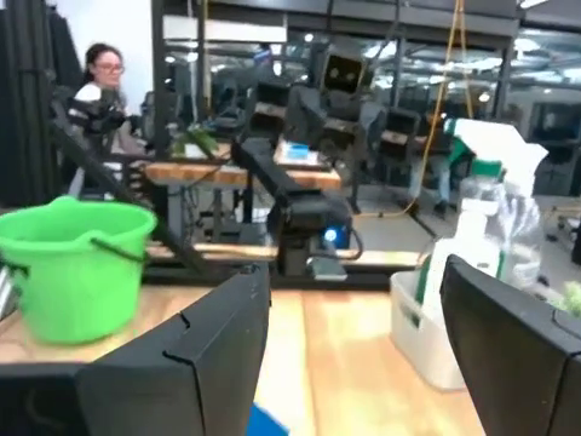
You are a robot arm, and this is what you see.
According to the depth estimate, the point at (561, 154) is 4.9 metres from the camera.
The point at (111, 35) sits 3.3 metres from the camera.
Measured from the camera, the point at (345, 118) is 0.4 metres away.
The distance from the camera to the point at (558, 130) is 4.8 metres.
